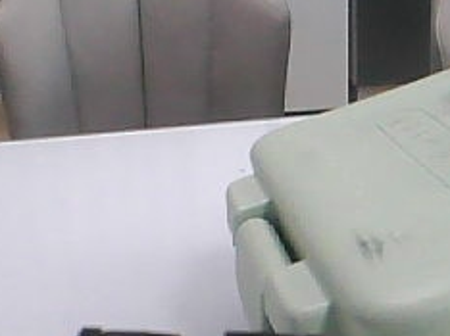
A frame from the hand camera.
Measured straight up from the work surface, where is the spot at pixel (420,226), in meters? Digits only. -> 0.112
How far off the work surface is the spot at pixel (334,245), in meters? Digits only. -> 0.101
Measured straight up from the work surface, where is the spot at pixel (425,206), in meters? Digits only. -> 0.113
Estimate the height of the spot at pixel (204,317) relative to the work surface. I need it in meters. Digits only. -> 0.000
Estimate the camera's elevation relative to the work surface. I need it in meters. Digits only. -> 0.272
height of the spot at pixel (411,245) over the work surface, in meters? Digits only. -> 0.110
